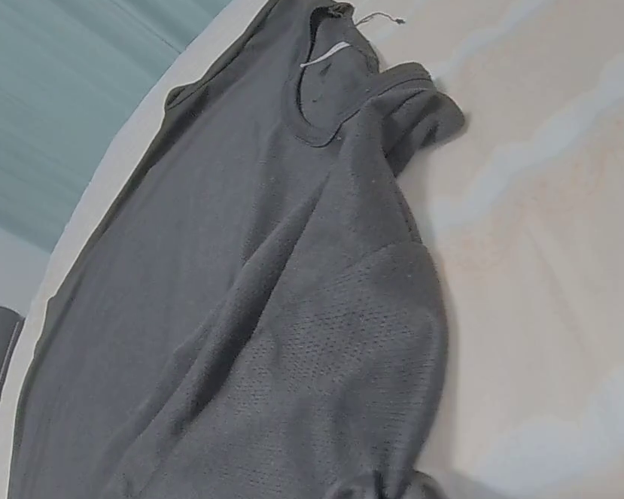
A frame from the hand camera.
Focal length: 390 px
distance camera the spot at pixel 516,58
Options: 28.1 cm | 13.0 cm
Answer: 13.0 cm
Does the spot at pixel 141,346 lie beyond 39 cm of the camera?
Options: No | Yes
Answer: No
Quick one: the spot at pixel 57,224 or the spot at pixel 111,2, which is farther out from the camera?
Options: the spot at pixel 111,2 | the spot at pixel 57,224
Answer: the spot at pixel 57,224
